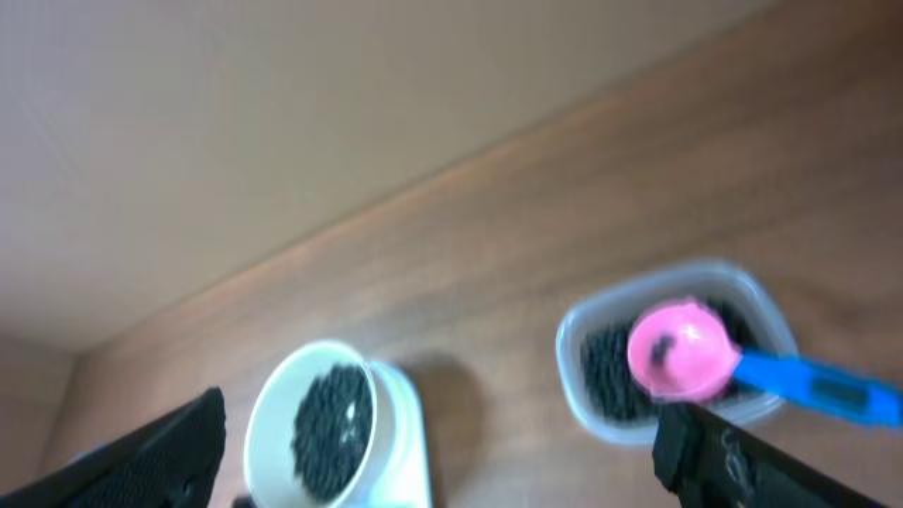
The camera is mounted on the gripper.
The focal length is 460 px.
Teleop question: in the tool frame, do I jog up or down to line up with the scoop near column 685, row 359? down
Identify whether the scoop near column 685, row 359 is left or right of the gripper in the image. right
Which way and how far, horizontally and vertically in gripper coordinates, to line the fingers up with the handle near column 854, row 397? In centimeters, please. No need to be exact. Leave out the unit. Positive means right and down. +24, +12
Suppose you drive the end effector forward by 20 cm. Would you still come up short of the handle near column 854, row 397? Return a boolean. False
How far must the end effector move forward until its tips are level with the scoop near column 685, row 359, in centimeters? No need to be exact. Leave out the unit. 22
